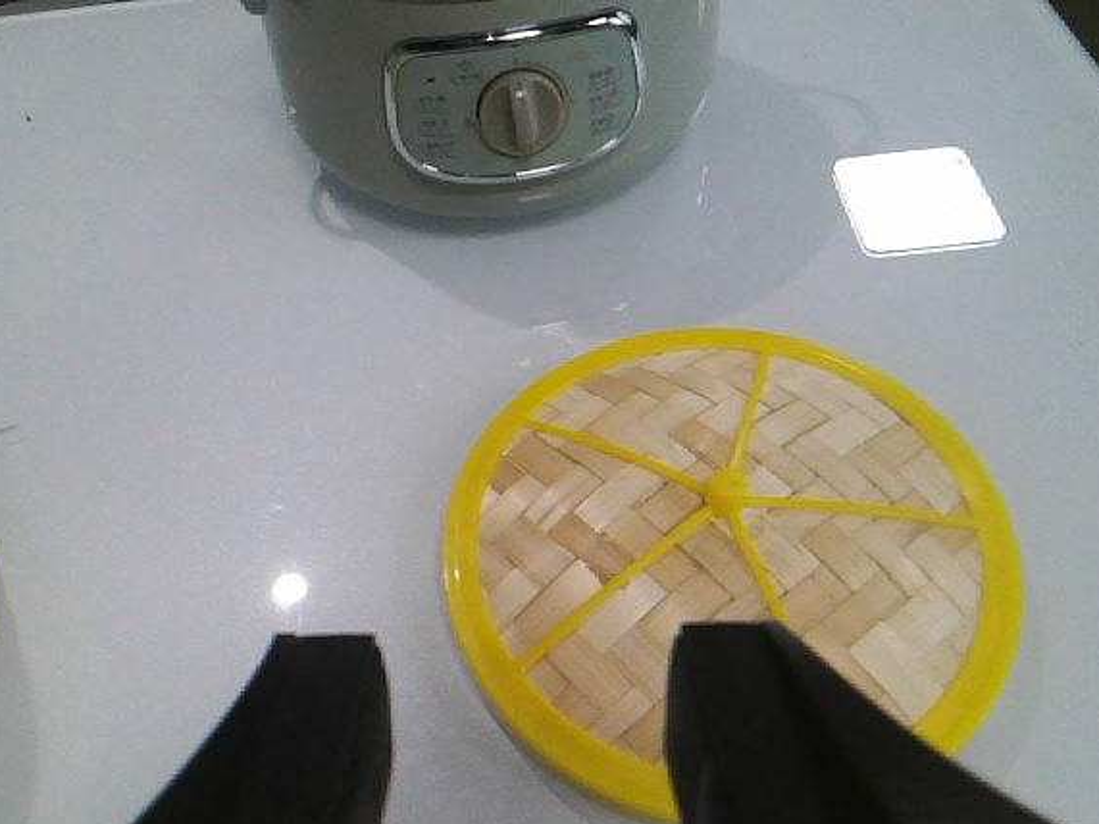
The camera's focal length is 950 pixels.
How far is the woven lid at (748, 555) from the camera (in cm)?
37.5
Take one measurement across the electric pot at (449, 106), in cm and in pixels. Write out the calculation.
Actual size ≈ 21.4 cm
Edges: (289, 107), (695, 107)
Size in pixels = 695 − 289 = 406 px
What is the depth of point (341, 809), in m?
0.080
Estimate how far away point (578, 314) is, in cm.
48.2
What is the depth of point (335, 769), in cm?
8.2
